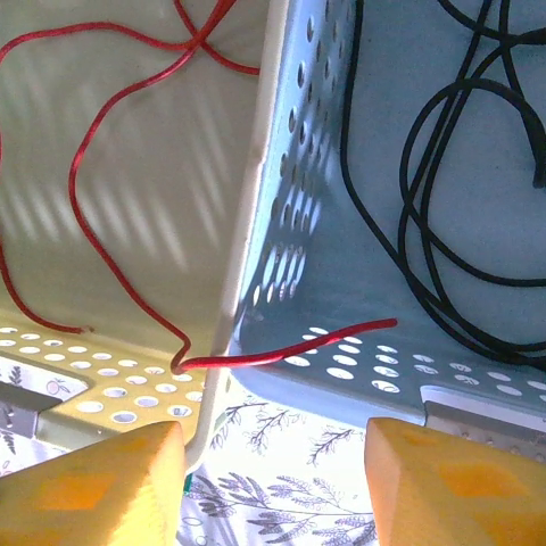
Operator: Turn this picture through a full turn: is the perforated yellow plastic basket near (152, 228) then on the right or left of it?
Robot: Left.
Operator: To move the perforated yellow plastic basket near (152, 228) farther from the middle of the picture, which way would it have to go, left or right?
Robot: Left.
